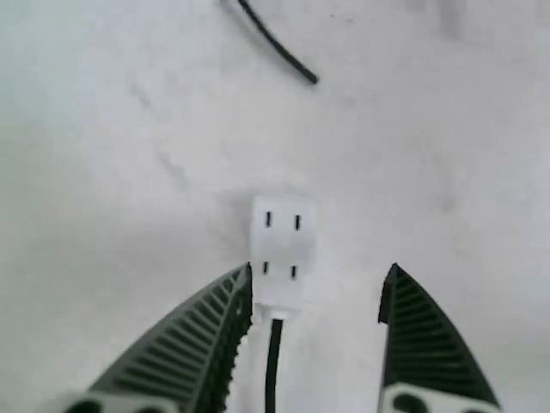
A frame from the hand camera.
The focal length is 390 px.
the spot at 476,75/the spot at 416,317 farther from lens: spot at 476,75
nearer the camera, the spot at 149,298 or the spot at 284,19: spot at 284,19
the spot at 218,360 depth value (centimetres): 9.1
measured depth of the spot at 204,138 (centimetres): 16.5
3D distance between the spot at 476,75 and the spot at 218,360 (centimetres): 14.1
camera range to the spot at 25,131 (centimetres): 16.8
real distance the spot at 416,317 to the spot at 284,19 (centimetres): 11.5
